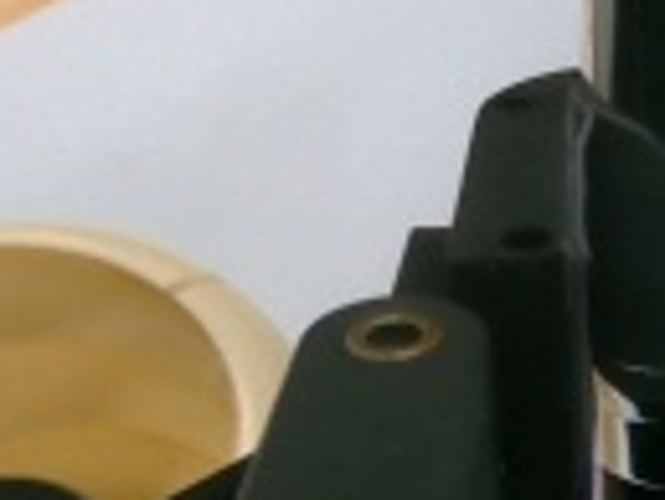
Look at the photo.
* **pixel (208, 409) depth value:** 0.211 meters
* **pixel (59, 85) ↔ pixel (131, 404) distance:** 0.177 meters
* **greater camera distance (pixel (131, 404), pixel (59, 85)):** pixel (59, 85)
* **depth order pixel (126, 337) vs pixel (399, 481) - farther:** pixel (126, 337)
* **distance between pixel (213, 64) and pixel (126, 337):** 0.186 meters
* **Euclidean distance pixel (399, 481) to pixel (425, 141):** 0.301 meters
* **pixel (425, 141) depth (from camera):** 0.363 meters
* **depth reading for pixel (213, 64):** 0.384 meters
